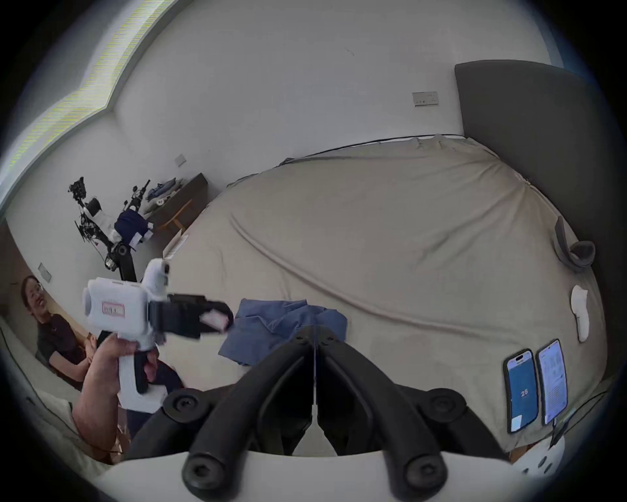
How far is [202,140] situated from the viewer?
4.220 ft

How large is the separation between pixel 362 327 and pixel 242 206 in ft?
3.07

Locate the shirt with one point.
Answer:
(271, 326)

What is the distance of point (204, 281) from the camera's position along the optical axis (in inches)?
24.20

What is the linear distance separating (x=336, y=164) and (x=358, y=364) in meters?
1.02

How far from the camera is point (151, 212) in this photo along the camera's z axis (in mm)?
1296

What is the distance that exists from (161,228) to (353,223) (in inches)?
65.45

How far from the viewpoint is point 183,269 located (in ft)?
2.48

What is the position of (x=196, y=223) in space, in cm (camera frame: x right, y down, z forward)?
(-84.0, -20.1, 115.7)

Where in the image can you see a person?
(57, 332)

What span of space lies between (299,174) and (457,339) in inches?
41.20

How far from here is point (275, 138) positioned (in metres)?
1.22

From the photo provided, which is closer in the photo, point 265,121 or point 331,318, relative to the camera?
point 331,318

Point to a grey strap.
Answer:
(573, 254)

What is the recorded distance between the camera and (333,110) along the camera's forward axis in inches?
39.11

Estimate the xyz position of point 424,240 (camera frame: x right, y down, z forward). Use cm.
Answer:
(27.4, -2.7, 40.9)

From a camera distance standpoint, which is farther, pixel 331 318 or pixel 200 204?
pixel 200 204

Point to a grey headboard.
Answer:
(543, 154)

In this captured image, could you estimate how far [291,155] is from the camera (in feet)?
4.28

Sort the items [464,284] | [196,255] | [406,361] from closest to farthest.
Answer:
[406,361] → [464,284] → [196,255]

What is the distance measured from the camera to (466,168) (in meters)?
0.54
